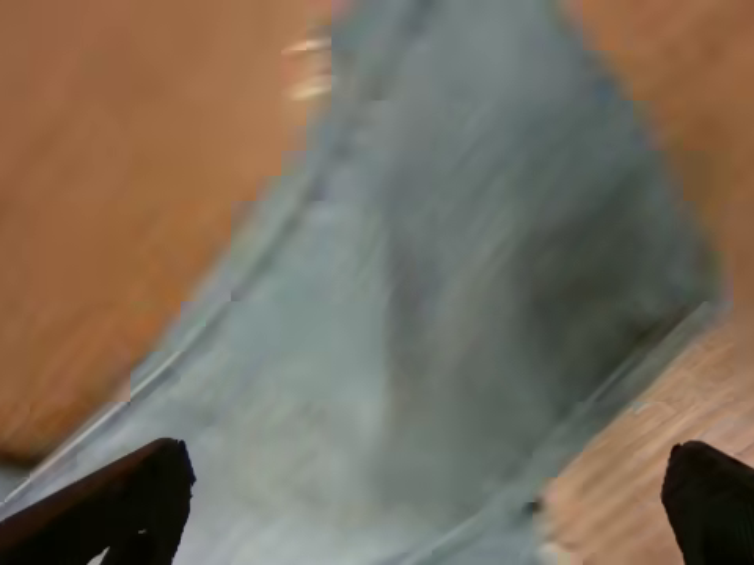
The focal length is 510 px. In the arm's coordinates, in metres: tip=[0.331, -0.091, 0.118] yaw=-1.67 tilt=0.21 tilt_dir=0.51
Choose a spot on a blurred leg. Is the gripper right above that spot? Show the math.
Blurred leg: pixel (448, 314)
Where the gripper would land: (465, 286)
Offset right in the image ≈ -0.007 m
Offset up in the image ≈ -0.013 m
Image right, in the arm's axes = (cos(yaw), sin(yaw)) = (cos(-1.67), sin(-1.67)) = (-0.099, -0.995)
Image up, in the arm's axes = (-sin(yaw), cos(yaw)) = (0.995, -0.099)
Move = offset right × image right + offset up × image up = -0.007 × (-0.099, -0.995) + (-0.013) × (0.995, -0.099) = (-0.012, 0.008) m
New position = tip + move = (0.331, -0.091) + (-0.012, 0.008) = (0.319, -0.083) m
Distance to move = √((-0.012)² + 0.008²) = 0.014 m
Lined up (within 0.02 m)? 0.014 < 0.02, so yes
